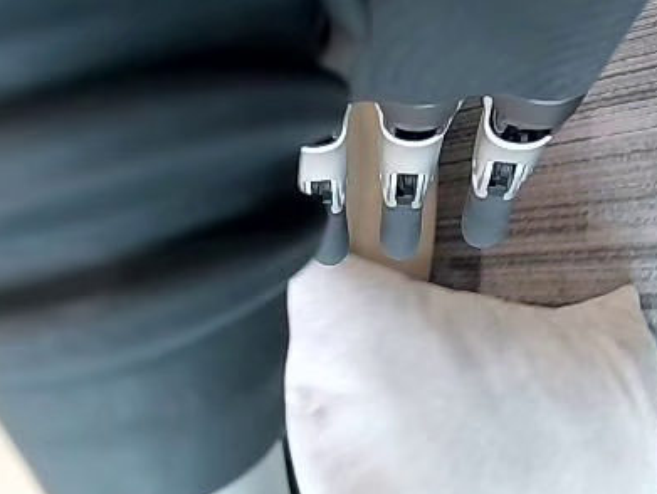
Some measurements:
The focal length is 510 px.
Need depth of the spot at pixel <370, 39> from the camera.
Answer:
Approx. 7.3 centimetres
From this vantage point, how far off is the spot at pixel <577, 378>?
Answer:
Approx. 35.5 centimetres
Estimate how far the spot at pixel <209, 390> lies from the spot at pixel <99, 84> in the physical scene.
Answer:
Approx. 3.6 centimetres
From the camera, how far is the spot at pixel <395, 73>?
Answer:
Approx. 8.3 centimetres
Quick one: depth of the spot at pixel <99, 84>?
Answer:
Approx. 4.8 centimetres
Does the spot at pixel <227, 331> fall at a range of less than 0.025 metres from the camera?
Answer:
No
